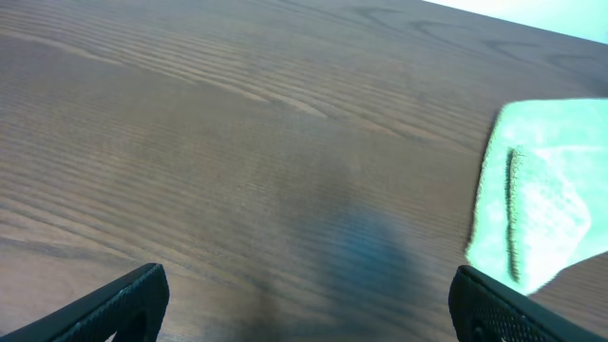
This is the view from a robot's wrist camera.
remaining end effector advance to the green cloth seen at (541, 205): 16 cm
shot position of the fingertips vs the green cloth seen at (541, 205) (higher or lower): Lower
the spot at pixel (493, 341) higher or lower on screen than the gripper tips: Lower
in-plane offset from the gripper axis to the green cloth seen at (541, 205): Right by 21 cm and down by 8 cm
